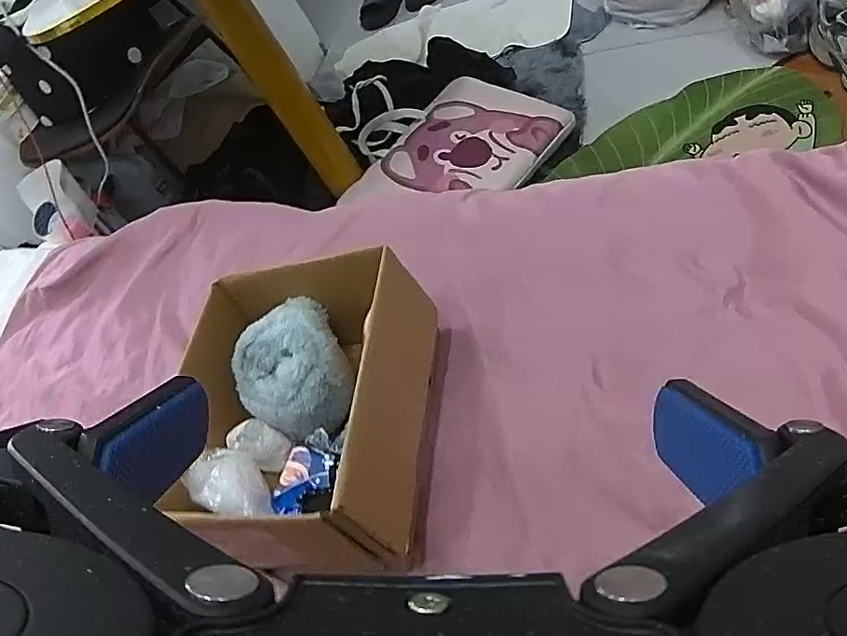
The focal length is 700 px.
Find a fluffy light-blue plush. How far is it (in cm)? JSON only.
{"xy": [292, 372], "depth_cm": 43.1}
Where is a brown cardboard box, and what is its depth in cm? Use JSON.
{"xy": [385, 322], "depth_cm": 41.5}
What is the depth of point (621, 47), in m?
1.375
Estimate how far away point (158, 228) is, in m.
0.729
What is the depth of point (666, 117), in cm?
117.3
